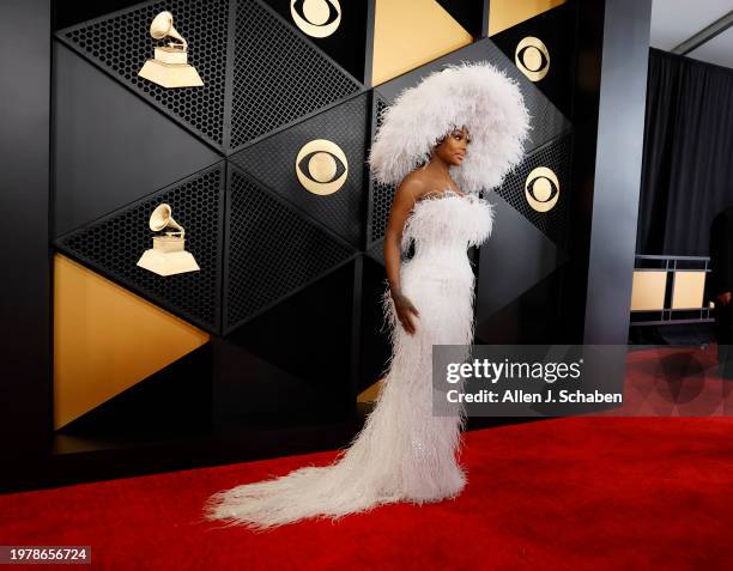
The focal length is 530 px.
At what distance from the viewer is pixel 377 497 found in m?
2.13

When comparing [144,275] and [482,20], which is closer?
[144,275]

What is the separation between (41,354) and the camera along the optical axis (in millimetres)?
2176

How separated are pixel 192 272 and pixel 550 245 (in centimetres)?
228

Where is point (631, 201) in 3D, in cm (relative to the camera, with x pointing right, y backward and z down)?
(177, -356, -56)

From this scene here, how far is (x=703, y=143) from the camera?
662 cm

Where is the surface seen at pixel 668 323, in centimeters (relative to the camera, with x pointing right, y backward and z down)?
(330, -583, 42)

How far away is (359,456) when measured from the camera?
2246mm

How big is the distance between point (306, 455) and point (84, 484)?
981 mm

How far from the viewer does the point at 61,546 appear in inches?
69.6

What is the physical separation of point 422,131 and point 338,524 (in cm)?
150

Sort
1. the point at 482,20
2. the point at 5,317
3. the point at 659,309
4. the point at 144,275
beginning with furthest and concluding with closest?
the point at 659,309 → the point at 482,20 → the point at 144,275 → the point at 5,317

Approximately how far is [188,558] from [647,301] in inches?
210

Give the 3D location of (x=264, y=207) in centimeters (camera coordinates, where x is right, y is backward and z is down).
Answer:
(-53, -277, -40)

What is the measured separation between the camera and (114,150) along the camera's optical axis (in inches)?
94.8

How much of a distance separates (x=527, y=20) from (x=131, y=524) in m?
3.49

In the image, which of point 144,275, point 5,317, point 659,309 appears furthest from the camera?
point 659,309

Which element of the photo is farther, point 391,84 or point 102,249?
point 391,84

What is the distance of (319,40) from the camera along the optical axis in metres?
2.90

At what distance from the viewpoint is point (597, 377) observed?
3.54m

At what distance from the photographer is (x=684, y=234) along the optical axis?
21.7 feet

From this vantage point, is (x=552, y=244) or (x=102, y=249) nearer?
(x=102, y=249)

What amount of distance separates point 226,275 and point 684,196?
6.08 metres
